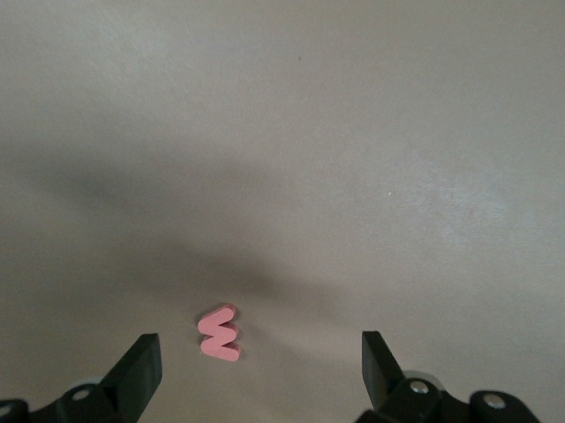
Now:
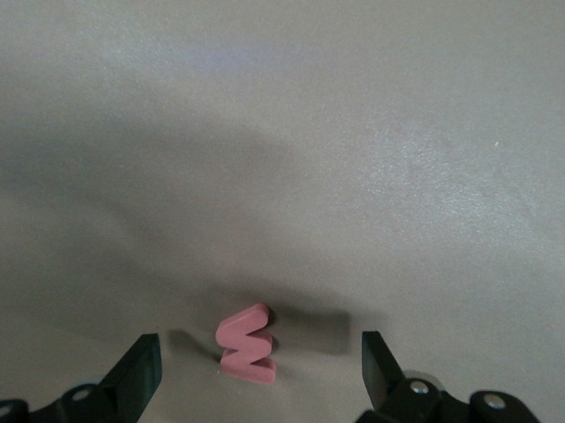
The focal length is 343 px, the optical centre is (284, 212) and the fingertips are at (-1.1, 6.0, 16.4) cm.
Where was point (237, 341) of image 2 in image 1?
[212, 330]
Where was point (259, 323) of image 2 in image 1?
[227, 317]
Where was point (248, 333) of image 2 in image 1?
[220, 324]
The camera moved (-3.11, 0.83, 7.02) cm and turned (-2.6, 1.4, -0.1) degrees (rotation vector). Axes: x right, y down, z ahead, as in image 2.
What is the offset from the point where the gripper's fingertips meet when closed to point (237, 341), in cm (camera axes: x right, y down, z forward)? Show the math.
Same point in image 1: (212, 330)
Lens distortion: small
With the camera's turn undone = (212, 330) rotated by (2.6, -1.4, 0.1) degrees = (204, 313)
Parallax in x = 204 - 237 = -33 px
Pixels from centre = 204 - 284 = -80 px
Depth = (focal length * move right - pixels from centre * move ahead) / parallax = (343 * (-3.11) - (-80) * 7.02) / (-33) = (-1066.73 - (-561.6)) / (-33) = -505.13 / (-33) = 15.3 cm
Right of the camera = (x - centre x) * depth / focal length = (237 - 284) * 15.3 / 343 = -2.1 cm
Down from the camera = (y - centre y) * depth / focal length = (341 - 212) * 15.3 / 343 = 5.8 cm
From the fingertips = (right, down, depth) - fingertips = (-2.1, 5.8, 15.3) - (-1.1, 6.0, 16.4) = (-1.0, -0.2, -1.1) cm
Is that point where the fingertips would close? yes
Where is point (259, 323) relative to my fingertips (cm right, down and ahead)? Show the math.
Same point in image 1: (227, 317)
Lens distortion: small
With the camera's turn undone = (227, 317) rotated by (2.6, -1.4, 0.1) degrees = (219, 301)
Parallax in x = 219 - 259 = -40 px
Pixels from centre = 219 - 284 = -65 px
Depth = (focal length * move right - pixels from centre * move ahead) / parallax = (343 * (-3.11) - (-65) * 7.02) / (-40) = (-1066.73 - (-456.3)) / (-40) = -610.43 / (-40) = 15.3 cm
Right of the camera = (x - centre x) * depth / focal length = (259 - 284) * 15.3 / 343 = -1.1 cm
Down from the camera = (y - centre y) * depth / focal length = (323 - 212) * 15.3 / 343 = 5.0 cm
From the fingertips = (right, down, depth) - fingertips = (-1.1, 5.0, 15.3) - (-1.1, 6.0, 16.4) = (0.0, -1.0, -1.1) cm
Is that point where the fingertips would close? maybe
